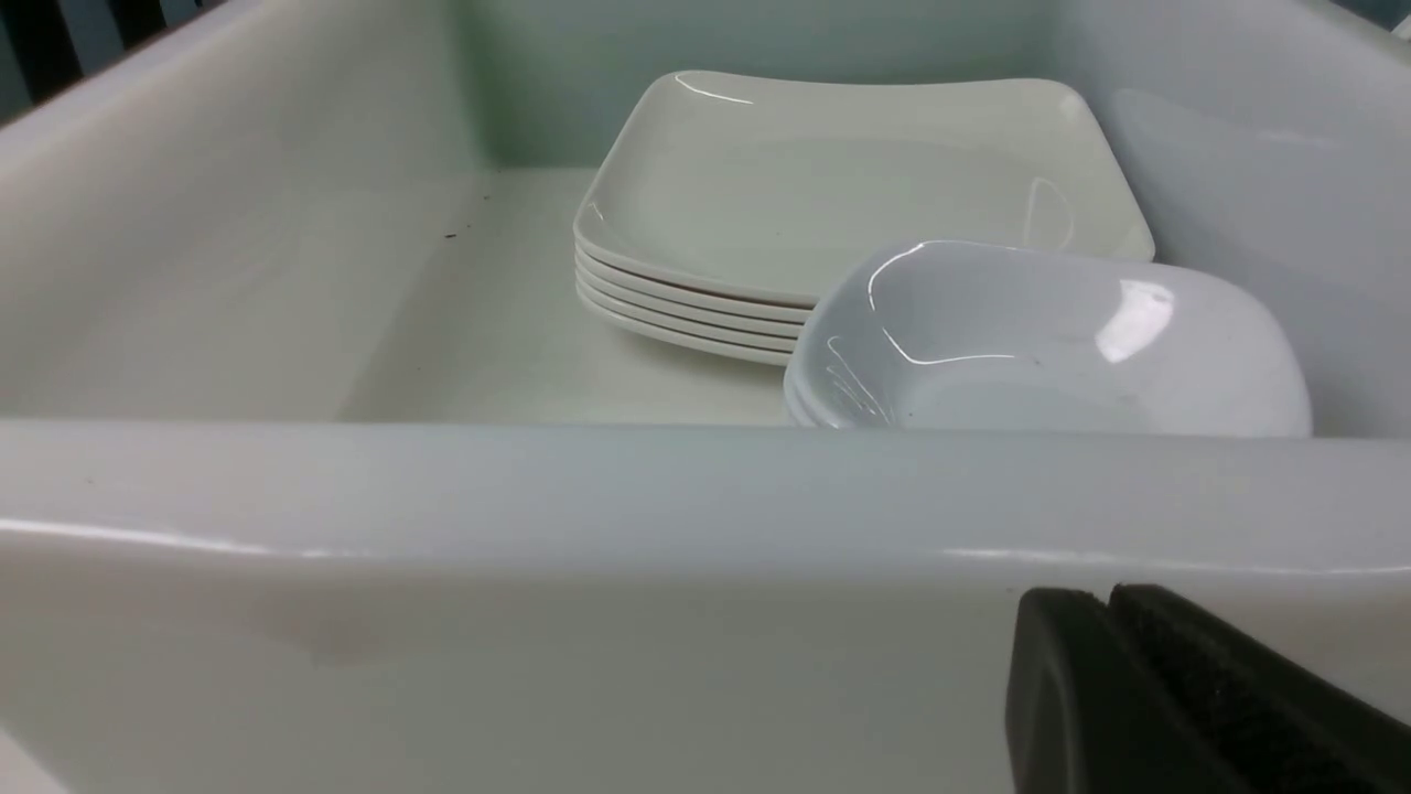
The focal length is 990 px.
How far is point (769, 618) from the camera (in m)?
0.13
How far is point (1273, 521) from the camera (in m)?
0.13
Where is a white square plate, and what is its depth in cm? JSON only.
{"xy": [772, 178], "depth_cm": 50.0}
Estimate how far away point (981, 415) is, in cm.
28.2
